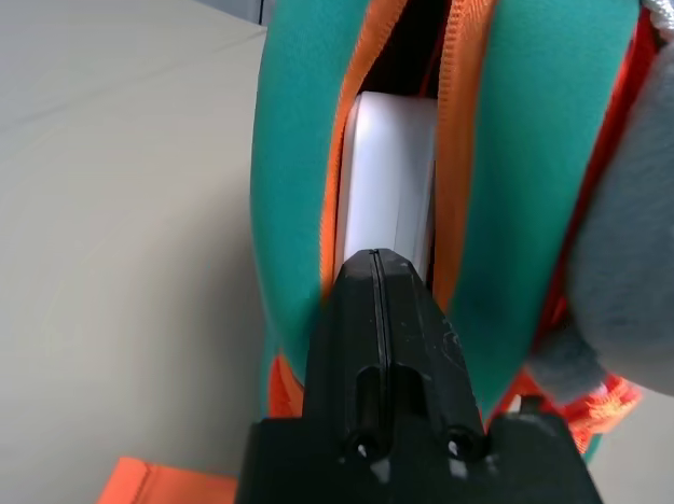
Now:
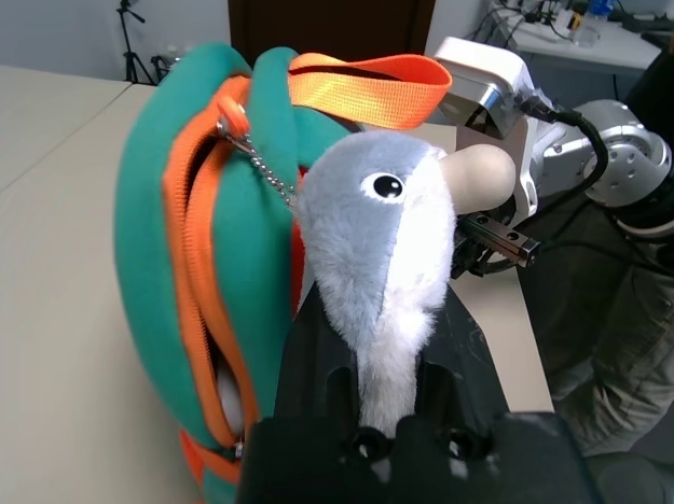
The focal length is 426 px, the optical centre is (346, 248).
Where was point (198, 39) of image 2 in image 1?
hidden
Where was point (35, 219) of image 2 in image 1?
[143, 119]
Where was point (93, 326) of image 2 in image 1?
[172, 240]
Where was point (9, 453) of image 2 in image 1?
[46, 345]
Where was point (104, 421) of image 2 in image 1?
[156, 346]
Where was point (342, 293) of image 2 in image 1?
moved
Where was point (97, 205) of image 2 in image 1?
[208, 125]
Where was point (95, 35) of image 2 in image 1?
[232, 4]
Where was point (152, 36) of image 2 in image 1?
hidden
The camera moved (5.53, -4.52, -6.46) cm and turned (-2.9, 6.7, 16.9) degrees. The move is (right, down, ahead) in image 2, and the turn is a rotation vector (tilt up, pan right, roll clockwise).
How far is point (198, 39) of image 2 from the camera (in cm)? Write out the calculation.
Same point in image 1: hidden, so can't triangulate
Estimated depth ~ 215.7 cm
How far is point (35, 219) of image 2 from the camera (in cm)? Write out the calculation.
Same point in image 1: (143, 119)
Lens distortion: small
With the camera's turn undone = (143, 119) rotated by (2.9, -6.7, -16.9) degrees = (40, 164)
Disparity in y = 164 - 219 = -55 px
Pixels from centre = 164 - 248 = -84 px
Depth = (focal length * move down - pixels from centre * move ahead) / disparity = (426 * (-4.52) - (-84) * (-6.46)) / (-55) = (-1925.52 - 542.64) / (-55) = -2468.16 / (-55) = 44.9 cm
